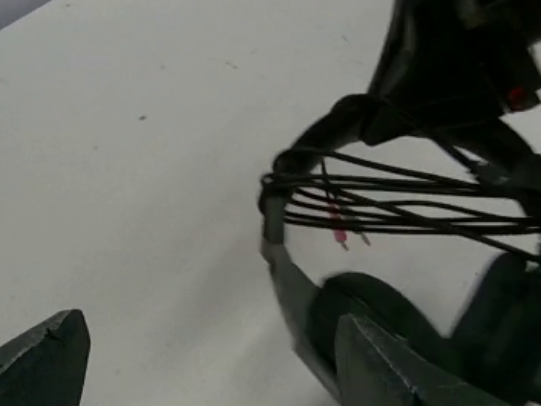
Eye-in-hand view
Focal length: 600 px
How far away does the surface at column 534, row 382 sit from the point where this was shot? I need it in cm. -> Roughly 27.5cm
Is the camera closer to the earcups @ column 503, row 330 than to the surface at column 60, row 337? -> No
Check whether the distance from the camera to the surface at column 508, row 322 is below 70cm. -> Yes
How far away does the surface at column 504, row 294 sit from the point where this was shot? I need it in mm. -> Roughly 291mm
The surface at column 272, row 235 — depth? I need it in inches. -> Roughly 12.4in
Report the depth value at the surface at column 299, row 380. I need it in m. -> Roughly 0.423m
